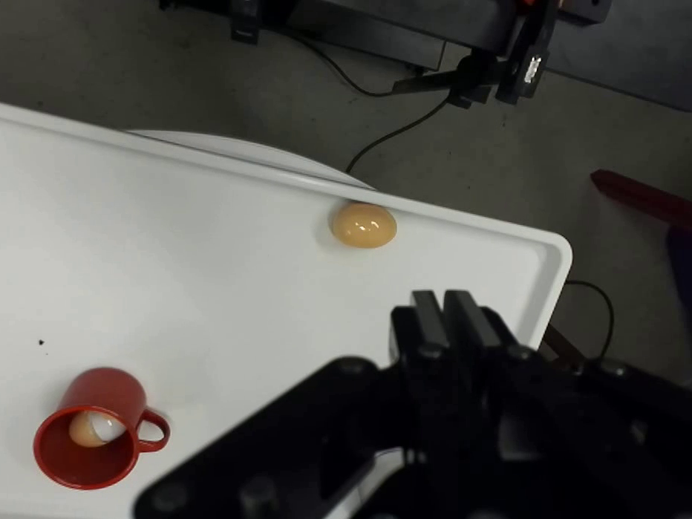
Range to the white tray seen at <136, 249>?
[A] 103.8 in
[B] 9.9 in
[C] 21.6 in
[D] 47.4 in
C

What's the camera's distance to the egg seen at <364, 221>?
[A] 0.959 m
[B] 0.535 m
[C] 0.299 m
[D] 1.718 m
B

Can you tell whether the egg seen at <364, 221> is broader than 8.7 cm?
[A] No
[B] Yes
A

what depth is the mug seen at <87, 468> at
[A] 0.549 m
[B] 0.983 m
A

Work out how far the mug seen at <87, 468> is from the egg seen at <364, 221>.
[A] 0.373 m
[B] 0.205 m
A

